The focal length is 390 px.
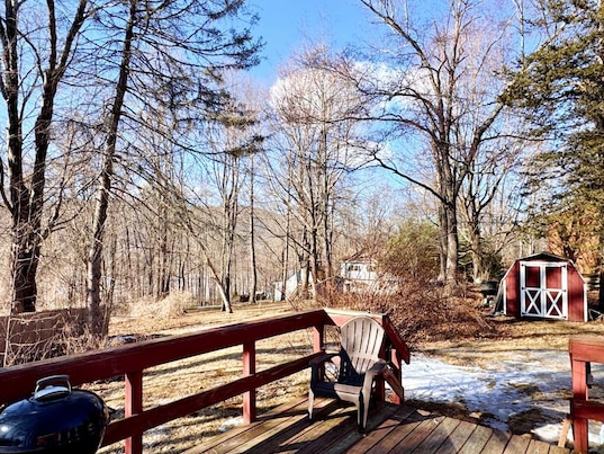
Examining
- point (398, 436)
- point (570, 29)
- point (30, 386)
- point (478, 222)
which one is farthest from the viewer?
point (478, 222)

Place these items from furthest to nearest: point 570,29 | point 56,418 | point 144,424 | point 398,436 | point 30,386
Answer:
1. point 570,29
2. point 398,436
3. point 144,424
4. point 30,386
5. point 56,418

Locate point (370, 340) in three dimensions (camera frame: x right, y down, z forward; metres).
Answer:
(0.62, 1.02, 3.46)

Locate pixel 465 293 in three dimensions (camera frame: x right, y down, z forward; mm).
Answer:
(4579, 1864, 10736)

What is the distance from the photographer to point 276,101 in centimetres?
1701

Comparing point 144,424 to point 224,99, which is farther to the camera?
point 224,99

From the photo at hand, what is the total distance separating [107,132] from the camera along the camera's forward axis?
6934 millimetres

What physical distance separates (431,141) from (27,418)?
13.6 metres

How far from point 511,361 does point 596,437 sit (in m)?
3.24

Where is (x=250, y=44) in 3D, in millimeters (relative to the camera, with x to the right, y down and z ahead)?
(-1077, -3834, 8407)

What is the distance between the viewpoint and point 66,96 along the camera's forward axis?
7.74m

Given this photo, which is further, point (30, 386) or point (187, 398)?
point (187, 398)

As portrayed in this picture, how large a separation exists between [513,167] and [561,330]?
870 cm

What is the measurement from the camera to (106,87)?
7.55 m

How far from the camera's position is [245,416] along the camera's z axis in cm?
320

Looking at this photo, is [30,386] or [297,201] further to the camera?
[297,201]

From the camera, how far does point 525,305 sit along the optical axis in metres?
11.3

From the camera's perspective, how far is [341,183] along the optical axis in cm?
1915

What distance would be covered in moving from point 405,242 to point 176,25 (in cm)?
674

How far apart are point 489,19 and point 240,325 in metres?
14.6

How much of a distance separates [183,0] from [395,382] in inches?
310

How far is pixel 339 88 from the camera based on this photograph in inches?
621

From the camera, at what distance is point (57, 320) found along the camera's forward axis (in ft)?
23.9
